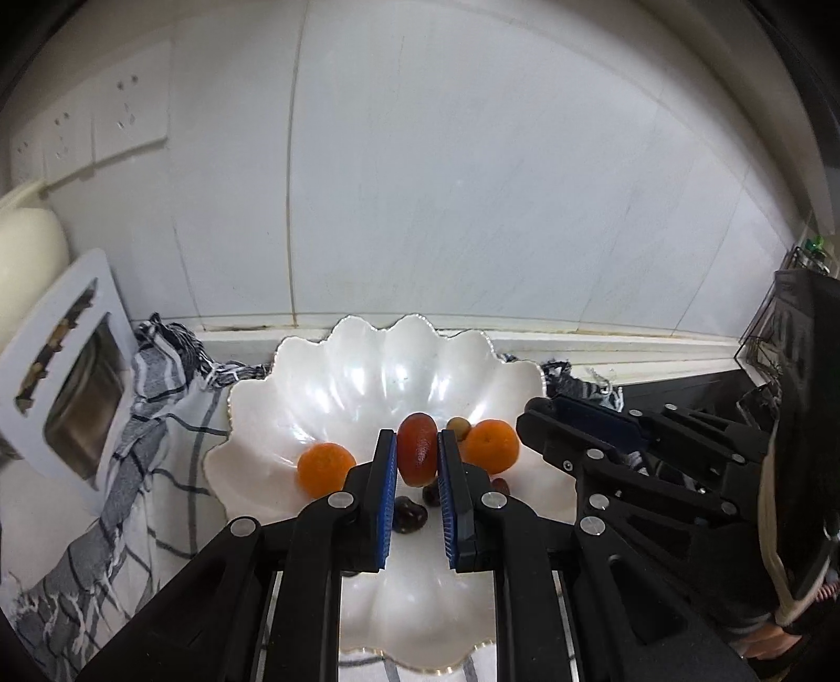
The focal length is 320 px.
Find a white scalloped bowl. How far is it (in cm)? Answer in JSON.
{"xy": [339, 389], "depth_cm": 27.9}
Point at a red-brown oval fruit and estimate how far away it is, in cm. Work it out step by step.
Location: (418, 432)
Edge pixels: (416, 413), (416, 487)
Span in pixels = 487 − 413 = 74 px
Physical span ≈ 2.9 cm
Distance from the camera = focal length × physical span / span in pixels = 320 × 2.9 / 74 = 12.5 cm
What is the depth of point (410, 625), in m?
0.15
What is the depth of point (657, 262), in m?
0.33
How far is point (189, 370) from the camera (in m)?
0.26
